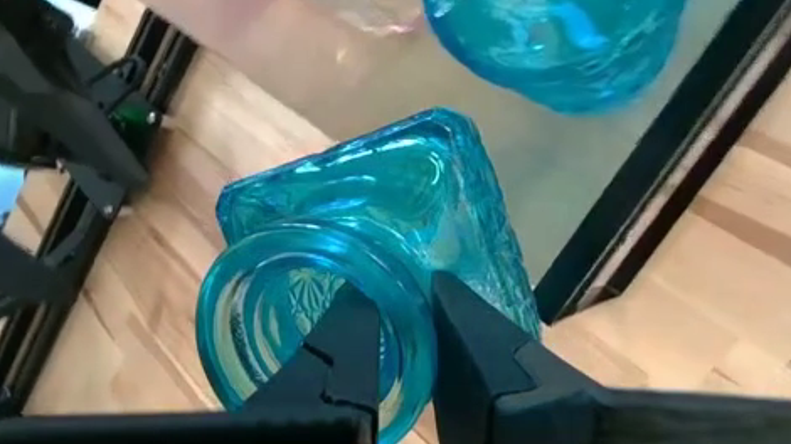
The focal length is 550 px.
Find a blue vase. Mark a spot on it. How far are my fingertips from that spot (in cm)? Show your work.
Where the fingertips would meet: pixel (399, 298), depth ≈ 10.9 cm
Blue vase: pixel (379, 212), depth ≈ 11.5 cm
Ahead = object depth − fingertip depth = 11.5 − 10.9 = 0.6 cm
Right of the fingertips ≈ -0.4 cm
Down from the fingertips ≈ -1.7 cm
Distance = √(ahead² + right² + down²) = √(0.6² + (-0.4)² + (-1.7)²) = 1.8 cm
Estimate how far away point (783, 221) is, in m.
0.285
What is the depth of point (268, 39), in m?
0.294
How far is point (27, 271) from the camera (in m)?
0.168
